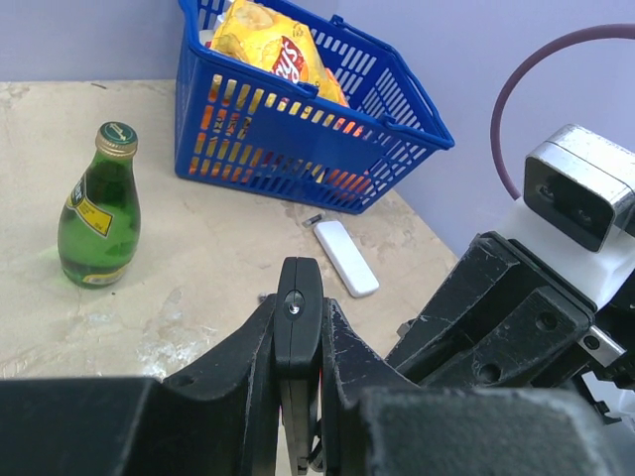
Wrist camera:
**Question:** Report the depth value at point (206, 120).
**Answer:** Estimated at 47.2 centimeters.

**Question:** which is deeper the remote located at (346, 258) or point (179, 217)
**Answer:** The farther one is the remote located at (346, 258).

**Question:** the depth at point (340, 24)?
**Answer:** Depth: 65.8 centimeters.

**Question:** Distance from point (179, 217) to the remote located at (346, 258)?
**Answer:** Around 24.8 centimeters.

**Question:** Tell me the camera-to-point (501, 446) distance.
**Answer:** I'd estimate 3.0 centimeters.

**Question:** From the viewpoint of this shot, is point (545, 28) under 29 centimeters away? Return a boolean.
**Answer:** false

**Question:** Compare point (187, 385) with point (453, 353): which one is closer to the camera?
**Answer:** Point (187, 385) is nearer the lens.

